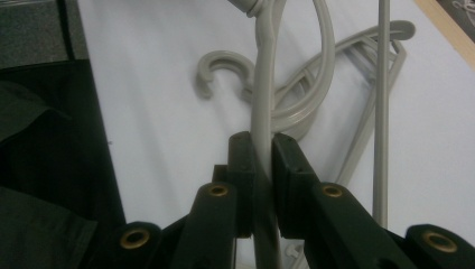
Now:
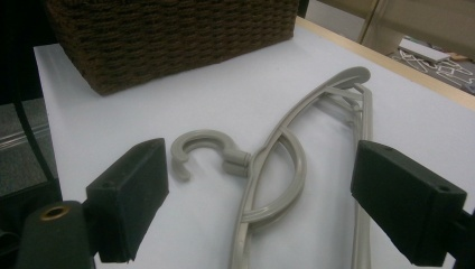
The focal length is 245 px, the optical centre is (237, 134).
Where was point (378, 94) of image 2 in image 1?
[412, 56]
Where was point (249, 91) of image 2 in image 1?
[284, 18]
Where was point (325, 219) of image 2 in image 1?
[317, 160]
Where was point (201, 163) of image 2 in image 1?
[222, 84]
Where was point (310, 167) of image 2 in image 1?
[320, 113]
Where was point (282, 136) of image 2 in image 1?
[304, 78]
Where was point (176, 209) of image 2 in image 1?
[195, 121]
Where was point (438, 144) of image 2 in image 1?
[443, 121]
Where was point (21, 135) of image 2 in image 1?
out of view
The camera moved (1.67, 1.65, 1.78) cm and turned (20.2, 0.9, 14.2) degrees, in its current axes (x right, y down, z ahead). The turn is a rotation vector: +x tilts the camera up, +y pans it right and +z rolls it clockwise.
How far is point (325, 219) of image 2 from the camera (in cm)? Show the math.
Match in image 1: (317, 160)
Lens distortion: small
With the camera's turn undone = (317, 160) rotated by (-20.2, -0.9, -14.2) degrees = (335, 230)
Parallax in y = 230 − 219 = 11 px
Pixels from centre = 230 − 134 = 96 px
Depth = (focal length × move down − pixels from centre × move ahead) ÷ parallax = (245 × 1.65 − 96 × 1.78) ÷ 11 = (404.25 − 170.88) ÷ 11 = 233.37 ÷ 11 = 21.2 cm
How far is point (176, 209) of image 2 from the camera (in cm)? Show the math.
Match in image 1: (195, 121)
Lens distortion: small
With the camera's turn undone = (195, 121) rotated by (-20.2, -0.9, -14.2) degrees = (198, 221)
Parallax in x = 198 − 176 = 22 px
Pixels from centre = 198 − 237 = -39 px
Depth = (focal length × move right − pixels from centre × move ahead) ÷ parallax = (245 × 1.67 − (-39) × 1.78) ÷ 22 = (409.15 − (-69.42)) ÷ 22 = 478.57 ÷ 22 = 21.8 cm
